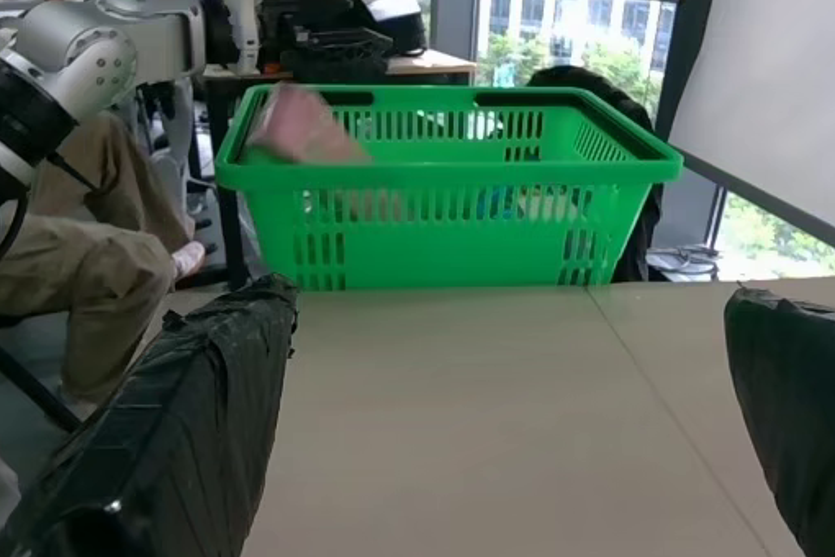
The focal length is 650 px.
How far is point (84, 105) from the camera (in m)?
0.398
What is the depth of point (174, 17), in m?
0.438
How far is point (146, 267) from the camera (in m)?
1.080
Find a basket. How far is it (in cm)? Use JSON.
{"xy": [550, 202], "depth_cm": 58.2}
